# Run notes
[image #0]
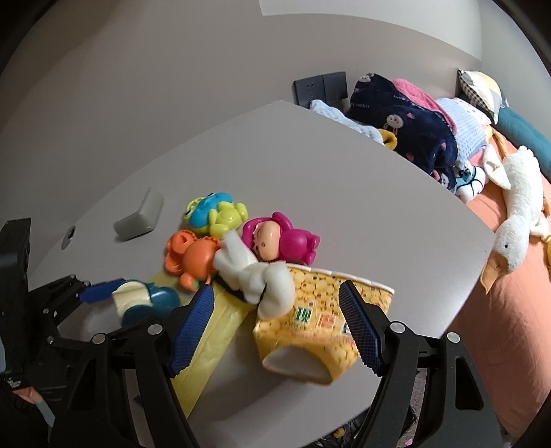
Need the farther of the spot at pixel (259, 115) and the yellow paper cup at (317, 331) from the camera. The spot at pixel (259, 115)
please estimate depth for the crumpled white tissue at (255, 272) ~13.1 cm
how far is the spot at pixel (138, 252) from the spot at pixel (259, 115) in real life ~34.0 cm
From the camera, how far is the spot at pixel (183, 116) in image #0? ~34.6 cm
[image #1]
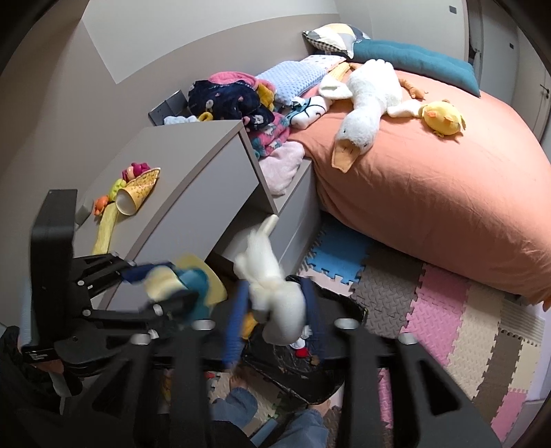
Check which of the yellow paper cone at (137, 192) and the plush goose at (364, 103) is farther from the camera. The plush goose
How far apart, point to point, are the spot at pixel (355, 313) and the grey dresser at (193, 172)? ~64.9 cm
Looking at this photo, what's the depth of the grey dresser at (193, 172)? ~33.6 cm
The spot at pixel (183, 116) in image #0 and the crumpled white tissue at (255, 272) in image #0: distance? ~37.4 cm
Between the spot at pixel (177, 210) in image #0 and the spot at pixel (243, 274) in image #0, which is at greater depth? The spot at pixel (177, 210) in image #0
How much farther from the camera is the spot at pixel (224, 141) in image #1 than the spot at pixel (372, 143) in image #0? 9.7 cm
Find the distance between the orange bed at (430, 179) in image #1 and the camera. ~55.1 cm
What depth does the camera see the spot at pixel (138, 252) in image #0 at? ~23.1 cm
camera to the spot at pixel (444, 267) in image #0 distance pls ~15.2 cm
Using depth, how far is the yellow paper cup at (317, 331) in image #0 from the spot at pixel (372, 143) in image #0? ~27.1 cm
